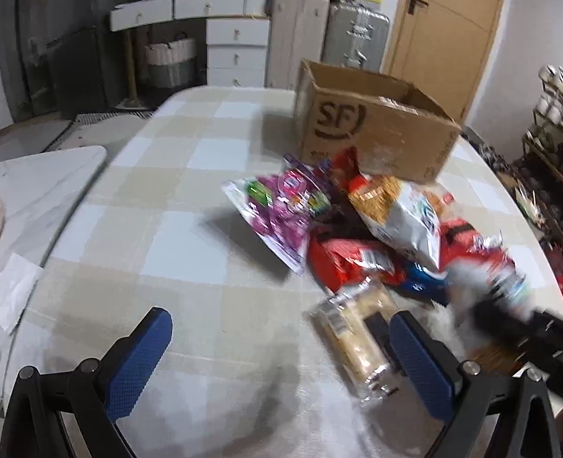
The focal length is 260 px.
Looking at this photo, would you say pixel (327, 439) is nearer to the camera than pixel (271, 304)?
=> yes
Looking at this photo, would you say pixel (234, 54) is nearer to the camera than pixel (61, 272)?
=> no
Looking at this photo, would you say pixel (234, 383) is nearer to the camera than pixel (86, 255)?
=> yes
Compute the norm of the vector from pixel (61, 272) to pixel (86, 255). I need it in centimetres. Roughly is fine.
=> Going straight from pixel (61, 272) to pixel (86, 255) covers 3 centimeters.
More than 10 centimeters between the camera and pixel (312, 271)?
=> yes
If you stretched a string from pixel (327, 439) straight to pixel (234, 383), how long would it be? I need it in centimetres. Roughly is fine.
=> The distance from pixel (327, 439) to pixel (234, 383) is 8 centimeters.
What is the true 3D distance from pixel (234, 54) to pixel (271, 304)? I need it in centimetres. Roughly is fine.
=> The real-world distance between pixel (234, 54) and pixel (271, 304) is approximately 165 centimeters.
